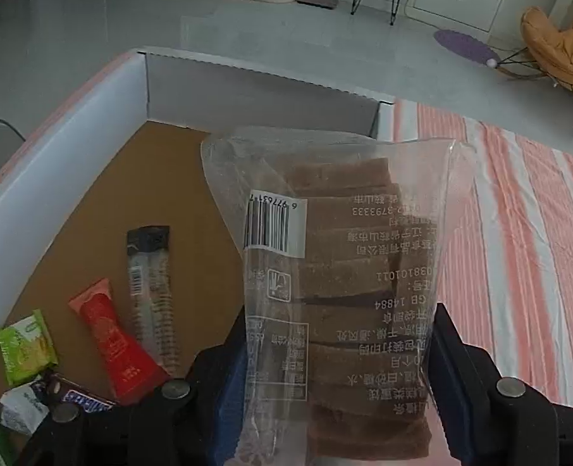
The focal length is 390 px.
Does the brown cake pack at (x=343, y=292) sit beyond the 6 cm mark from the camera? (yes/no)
Yes.
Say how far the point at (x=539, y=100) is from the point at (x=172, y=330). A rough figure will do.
That's roughly 234 cm.
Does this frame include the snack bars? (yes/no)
Yes.
